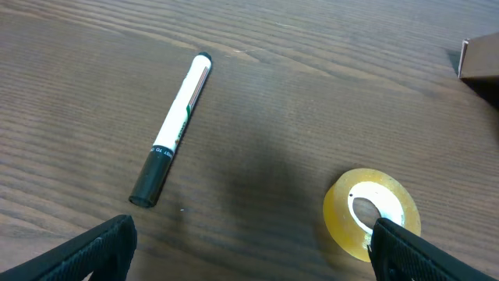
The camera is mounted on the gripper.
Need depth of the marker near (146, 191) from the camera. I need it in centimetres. Approximately 15.6 cm.
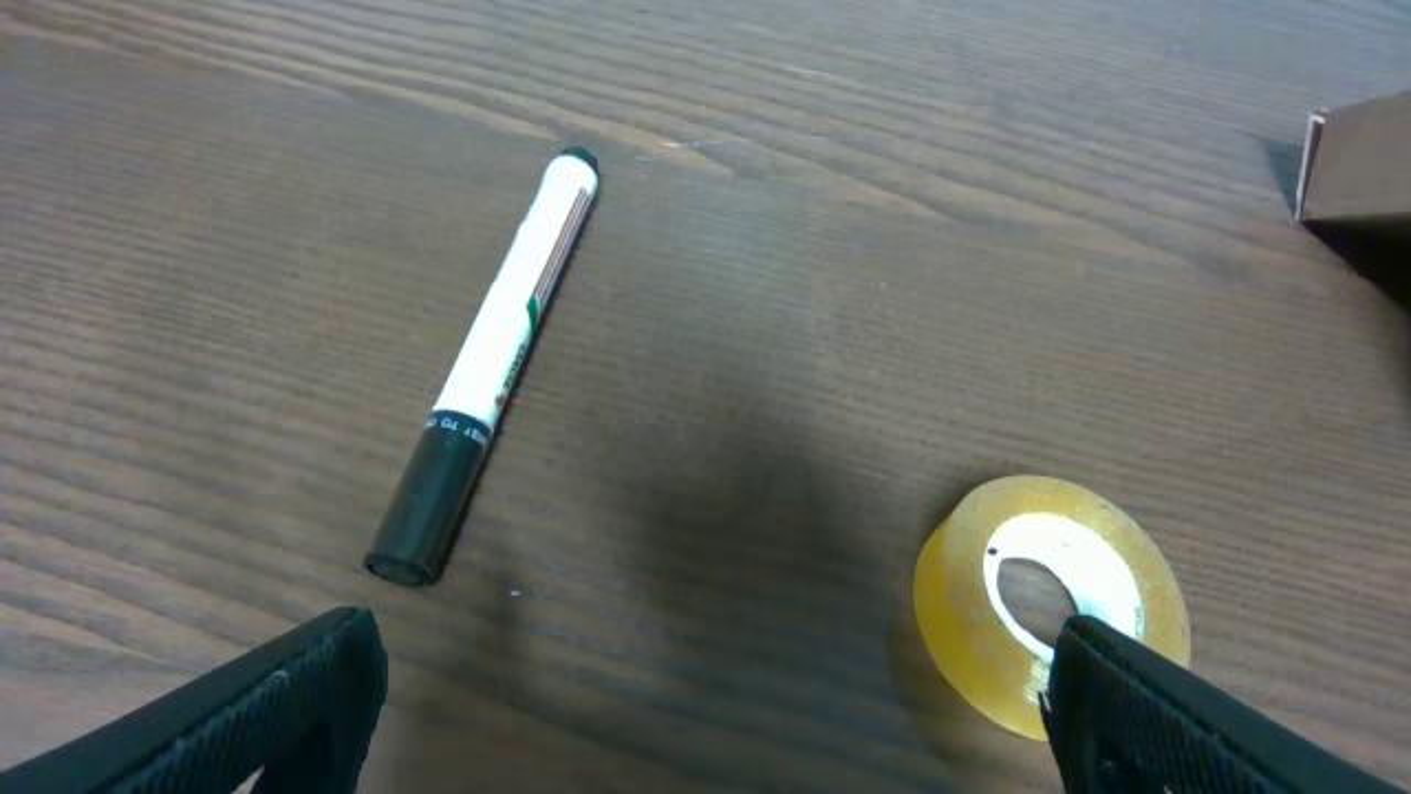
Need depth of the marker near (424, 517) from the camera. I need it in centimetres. Approximately 16.0 cm.
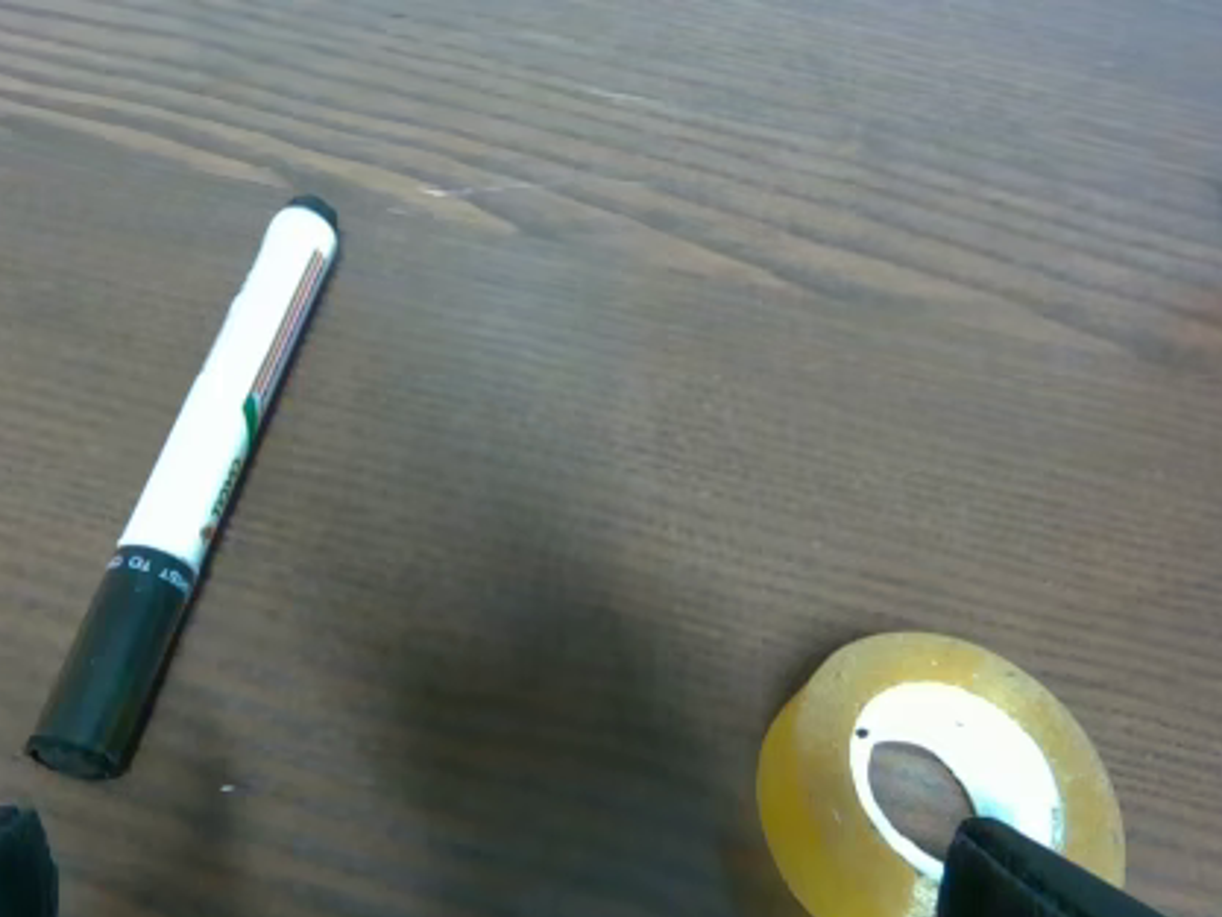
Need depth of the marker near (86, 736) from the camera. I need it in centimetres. Approximately 15.5 cm.
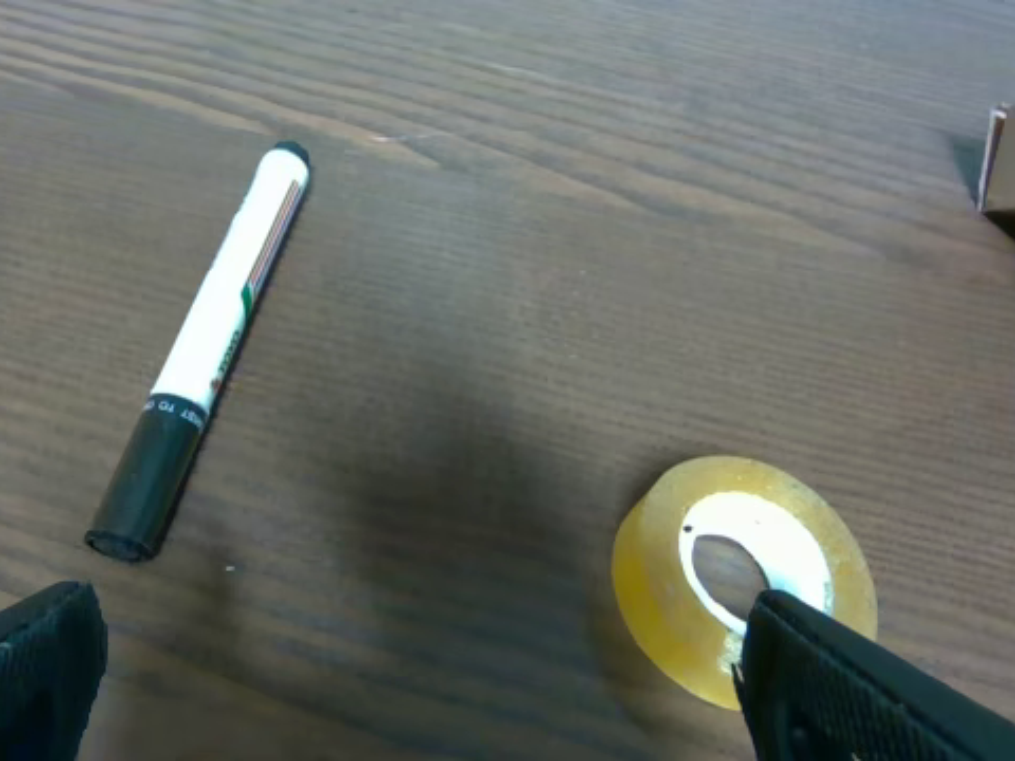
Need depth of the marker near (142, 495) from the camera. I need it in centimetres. Approximately 16.0 cm.
